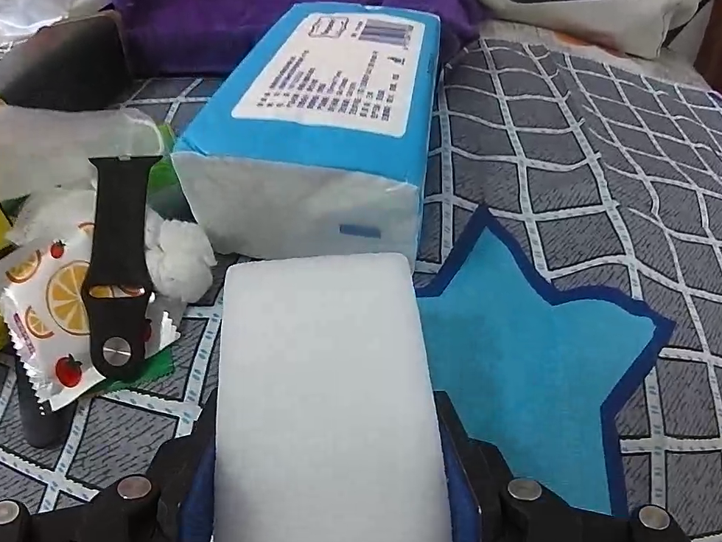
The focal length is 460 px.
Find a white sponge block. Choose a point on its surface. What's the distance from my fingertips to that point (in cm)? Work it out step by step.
Where the fingertips would meet: pixel (333, 410), depth ~ 12.9 cm
White sponge block: pixel (330, 484), depth ~ 9.0 cm
Ahead = object depth - fingertip depth = 9.0 - 12.9 = -3.9 cm
Right of the fingertips ~ -0.1 cm
Down from the fingertips ~ 0.6 cm
Total distance = sqrt(ahead**2 + right**2 + down**2) = sqrt((-3.9)**2 + (-0.1)**2 + 0.6**2) = 3.9 cm
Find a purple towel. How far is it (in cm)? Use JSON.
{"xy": [166, 34], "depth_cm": 27.0}
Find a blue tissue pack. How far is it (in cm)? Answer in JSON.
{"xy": [306, 154], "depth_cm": 14.4}
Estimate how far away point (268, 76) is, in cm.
17.4
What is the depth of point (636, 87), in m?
0.304
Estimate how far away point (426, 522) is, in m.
0.085
